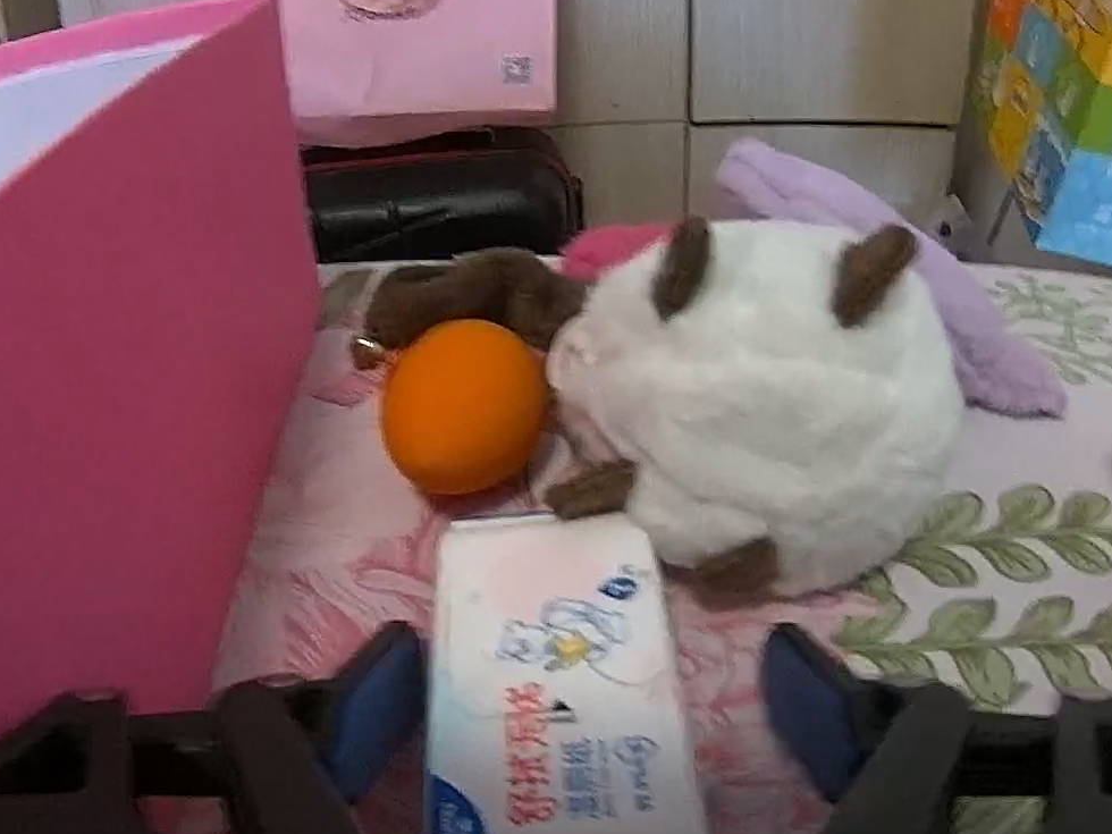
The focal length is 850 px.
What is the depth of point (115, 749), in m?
0.075
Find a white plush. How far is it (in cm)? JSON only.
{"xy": [755, 415], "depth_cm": 14.5}
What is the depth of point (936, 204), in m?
0.986
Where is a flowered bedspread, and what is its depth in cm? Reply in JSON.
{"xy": [1038, 580], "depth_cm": 17.8}
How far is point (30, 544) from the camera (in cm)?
9.6
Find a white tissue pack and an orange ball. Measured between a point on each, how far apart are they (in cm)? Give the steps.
White tissue pack: at (559, 764), depth ≈ 12.5 cm
Orange ball: at (464, 405), depth ≈ 18.2 cm
Gap in the image plane ≈ 6.2 cm
Depth gap = 18.2 − 12.5 = 5.7 cm
Straight-line distance = √(gap in the image plane² + depth gap²) = √(6.2² + 5.7²) = 8.4 cm
